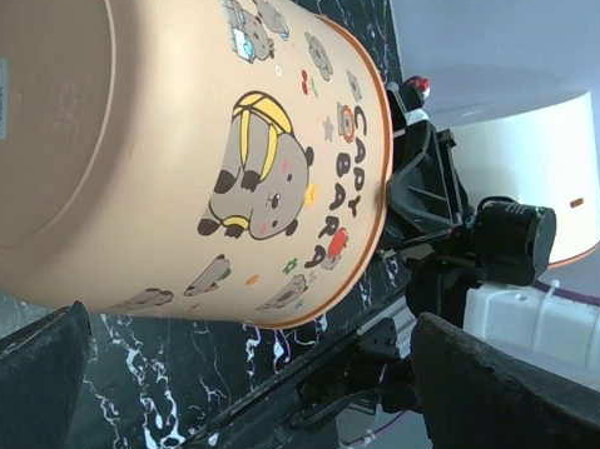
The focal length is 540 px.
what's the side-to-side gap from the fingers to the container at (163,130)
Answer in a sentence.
I need to move sideways to line up with the container at (163,130), and the move is 0.037 m to the left.
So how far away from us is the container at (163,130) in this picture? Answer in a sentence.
Seen from the camera, the container at (163,130) lies at a depth of 0.225 m.
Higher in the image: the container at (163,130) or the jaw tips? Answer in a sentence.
The container at (163,130) is higher in the image.
